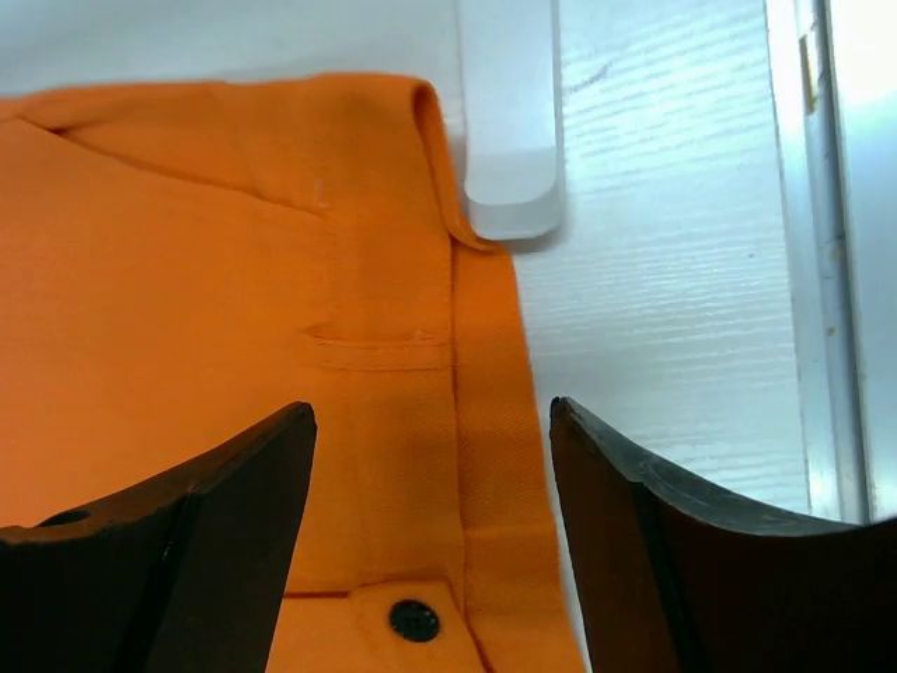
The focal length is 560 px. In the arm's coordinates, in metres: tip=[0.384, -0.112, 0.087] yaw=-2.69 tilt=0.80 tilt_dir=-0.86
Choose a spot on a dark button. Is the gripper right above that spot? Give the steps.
Dark button: at (411, 619)
Going straight down, the gripper lands at: (473, 379)
Offset right in the picture ~ -0.025 m
Offset up in the picture ~ -0.096 m
Picture right, in the arm's axes = (cos(yaw), sin(yaw)) = (cos(-2.69), sin(-2.69)) = (-0.900, -0.436)
Picture up, in the arm's axes = (-sin(yaw), cos(yaw)) = (0.436, -0.900)
Move = offset right * picture right + offset up * picture up = -0.025 * (-0.900, -0.436) + (-0.096) * (0.436, -0.900) = (-0.019, 0.097) m
Goal = tip + move = (0.384, -0.112) + (-0.019, 0.097) = (0.365, -0.015) m
Distance to move = sqrt((-0.019)**2 + 0.097**2) = 0.099 m
Lined up (within 0.02 m)? 0.099 >= 0.02, so no
